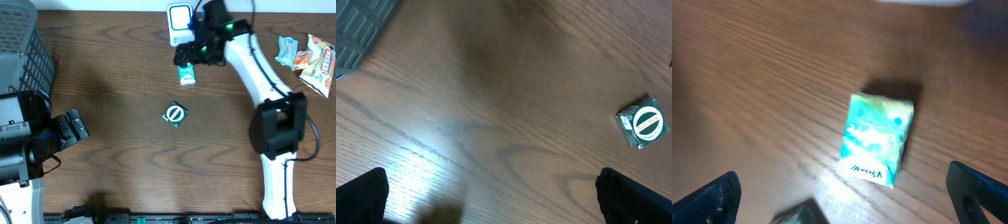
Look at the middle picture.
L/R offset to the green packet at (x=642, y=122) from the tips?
right by 24.8 cm
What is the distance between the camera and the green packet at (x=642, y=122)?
35.1 cm
